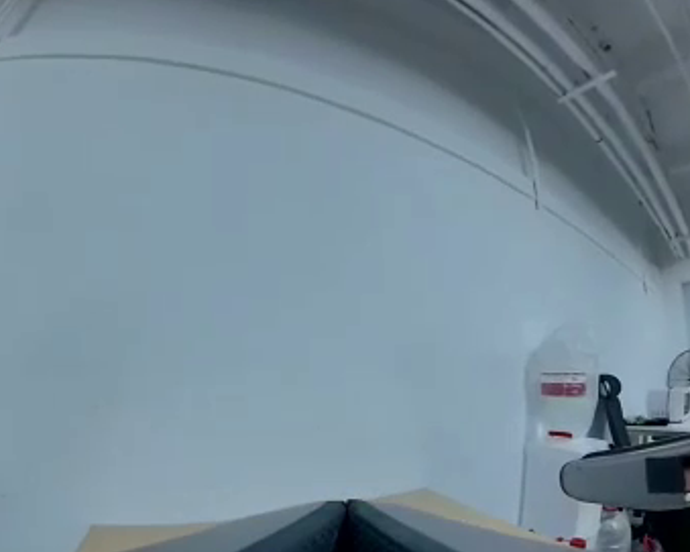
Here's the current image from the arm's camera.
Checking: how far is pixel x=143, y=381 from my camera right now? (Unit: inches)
26.9
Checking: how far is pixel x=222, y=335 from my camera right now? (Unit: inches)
32.1
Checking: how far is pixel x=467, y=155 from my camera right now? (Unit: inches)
63.7
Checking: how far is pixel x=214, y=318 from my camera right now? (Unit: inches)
32.3
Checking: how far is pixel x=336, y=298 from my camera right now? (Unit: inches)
39.7
